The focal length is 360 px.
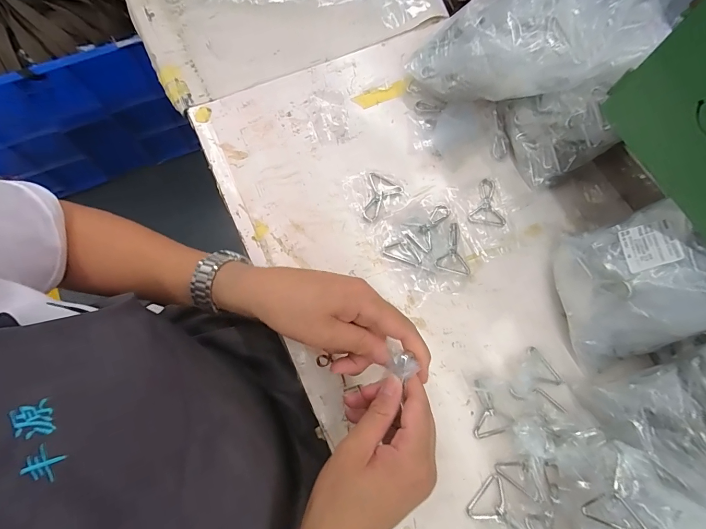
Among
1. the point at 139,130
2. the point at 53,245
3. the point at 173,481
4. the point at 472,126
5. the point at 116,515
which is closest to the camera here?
the point at 116,515

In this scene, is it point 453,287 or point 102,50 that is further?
point 102,50

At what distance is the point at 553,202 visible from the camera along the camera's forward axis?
46.9 centimetres

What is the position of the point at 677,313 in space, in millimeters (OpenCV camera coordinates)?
(280, 42, 313)

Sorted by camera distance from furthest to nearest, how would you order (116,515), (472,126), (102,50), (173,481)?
(102,50)
(472,126)
(173,481)
(116,515)

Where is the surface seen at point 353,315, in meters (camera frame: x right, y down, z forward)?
(0.001, 0.043, 0.306)

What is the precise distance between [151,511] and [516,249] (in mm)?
430

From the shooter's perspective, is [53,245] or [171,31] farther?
[171,31]

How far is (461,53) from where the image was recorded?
1.426 feet

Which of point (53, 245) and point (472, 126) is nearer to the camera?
point (53, 245)

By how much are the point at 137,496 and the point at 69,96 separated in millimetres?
1147

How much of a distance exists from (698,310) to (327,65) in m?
0.510

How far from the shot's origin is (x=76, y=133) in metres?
1.072

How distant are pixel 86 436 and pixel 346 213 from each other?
0.330 m

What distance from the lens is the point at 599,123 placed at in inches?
15.60

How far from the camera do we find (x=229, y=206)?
44.8 centimetres

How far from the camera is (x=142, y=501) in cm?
20.9

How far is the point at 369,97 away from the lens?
51.1cm

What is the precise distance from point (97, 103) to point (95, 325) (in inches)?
42.21

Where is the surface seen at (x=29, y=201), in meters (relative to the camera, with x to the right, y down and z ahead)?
(-0.273, -0.054, 0.305)

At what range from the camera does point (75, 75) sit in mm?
918

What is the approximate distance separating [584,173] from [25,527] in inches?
23.87

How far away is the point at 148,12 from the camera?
539 mm
